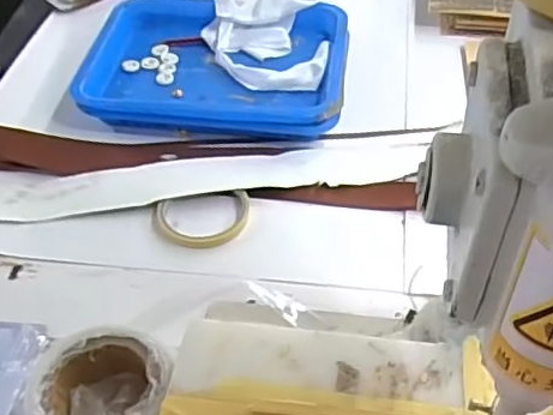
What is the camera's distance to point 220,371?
46.5 centimetres

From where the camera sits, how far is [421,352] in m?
0.470

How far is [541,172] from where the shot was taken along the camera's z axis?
21.6 centimetres

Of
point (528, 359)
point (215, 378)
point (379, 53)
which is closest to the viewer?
point (528, 359)

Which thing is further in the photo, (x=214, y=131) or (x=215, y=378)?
(x=214, y=131)

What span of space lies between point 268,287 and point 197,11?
44.0cm

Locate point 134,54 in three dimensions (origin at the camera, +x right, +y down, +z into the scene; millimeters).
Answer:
(-161, -175, 800)

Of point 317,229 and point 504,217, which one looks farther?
point 317,229

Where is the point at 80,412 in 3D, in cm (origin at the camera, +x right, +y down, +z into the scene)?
(-14.6, 15.4, 50.2)

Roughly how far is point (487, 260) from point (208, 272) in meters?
0.373

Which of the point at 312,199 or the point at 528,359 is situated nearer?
the point at 528,359

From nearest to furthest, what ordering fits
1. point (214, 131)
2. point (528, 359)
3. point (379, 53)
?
point (528, 359), point (214, 131), point (379, 53)

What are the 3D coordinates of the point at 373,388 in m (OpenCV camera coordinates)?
(0.068, 0.126, 0.452)

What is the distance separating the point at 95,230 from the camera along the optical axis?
63.3 centimetres

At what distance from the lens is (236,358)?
0.471m

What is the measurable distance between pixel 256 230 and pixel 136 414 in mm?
229

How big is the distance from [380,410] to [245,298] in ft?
0.619

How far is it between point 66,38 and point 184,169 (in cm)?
29.2

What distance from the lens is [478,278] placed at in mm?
275

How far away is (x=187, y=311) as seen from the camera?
57.5 cm

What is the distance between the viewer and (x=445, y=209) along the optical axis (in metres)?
0.287

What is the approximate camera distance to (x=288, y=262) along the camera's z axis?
62.0 cm

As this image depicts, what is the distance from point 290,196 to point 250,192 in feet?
0.132
